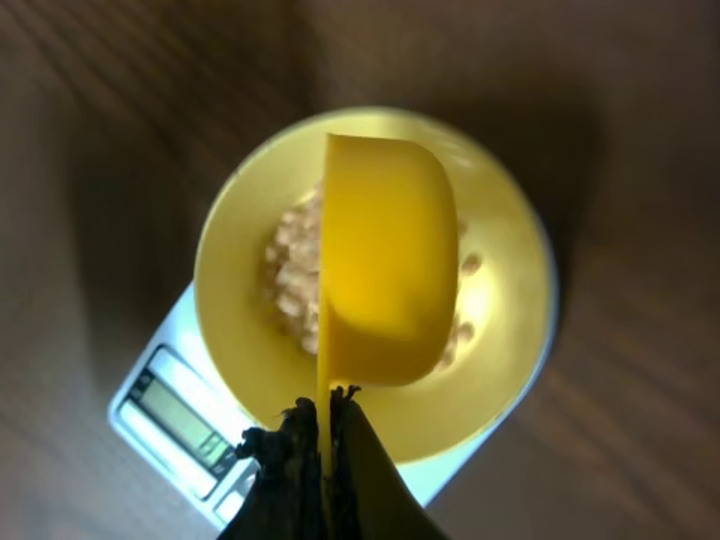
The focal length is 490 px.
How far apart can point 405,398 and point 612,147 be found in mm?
149

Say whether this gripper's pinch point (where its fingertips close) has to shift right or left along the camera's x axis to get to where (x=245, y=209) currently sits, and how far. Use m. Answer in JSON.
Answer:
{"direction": "left", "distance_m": 0.033}

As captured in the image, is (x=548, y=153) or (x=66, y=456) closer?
(x=548, y=153)

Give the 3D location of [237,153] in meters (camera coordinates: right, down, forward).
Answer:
(-0.066, -0.062, 0.255)

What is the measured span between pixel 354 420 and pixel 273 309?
12.6cm

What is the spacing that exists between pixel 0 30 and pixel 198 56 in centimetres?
13.5

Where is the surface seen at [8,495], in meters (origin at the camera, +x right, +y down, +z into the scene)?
(-0.217, 0.140, 0.278)

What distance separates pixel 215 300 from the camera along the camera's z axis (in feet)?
0.583

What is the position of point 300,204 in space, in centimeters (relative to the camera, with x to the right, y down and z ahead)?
(-2.5, -2.7, 20.0)

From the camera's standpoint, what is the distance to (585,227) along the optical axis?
23.5cm

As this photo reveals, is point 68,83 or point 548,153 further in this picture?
point 68,83

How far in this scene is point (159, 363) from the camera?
9.47 inches

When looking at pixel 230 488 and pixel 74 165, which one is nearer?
pixel 230 488

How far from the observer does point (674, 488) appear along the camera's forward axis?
232 mm

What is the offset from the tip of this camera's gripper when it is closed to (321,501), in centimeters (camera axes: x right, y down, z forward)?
(0.5, -0.4, -3.0)

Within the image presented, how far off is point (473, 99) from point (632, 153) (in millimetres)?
75

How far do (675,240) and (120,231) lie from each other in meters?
0.278

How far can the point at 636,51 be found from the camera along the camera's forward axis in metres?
0.231

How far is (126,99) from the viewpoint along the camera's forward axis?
0.263 metres

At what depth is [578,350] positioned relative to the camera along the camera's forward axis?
0.236 m

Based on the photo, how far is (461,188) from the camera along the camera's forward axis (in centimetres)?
17.3

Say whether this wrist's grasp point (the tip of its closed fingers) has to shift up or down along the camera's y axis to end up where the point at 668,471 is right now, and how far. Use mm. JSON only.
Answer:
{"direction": "down", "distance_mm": 56}

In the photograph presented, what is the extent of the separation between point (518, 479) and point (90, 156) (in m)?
0.285

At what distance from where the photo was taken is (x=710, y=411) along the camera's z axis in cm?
23.0

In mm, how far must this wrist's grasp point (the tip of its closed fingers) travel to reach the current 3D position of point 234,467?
167
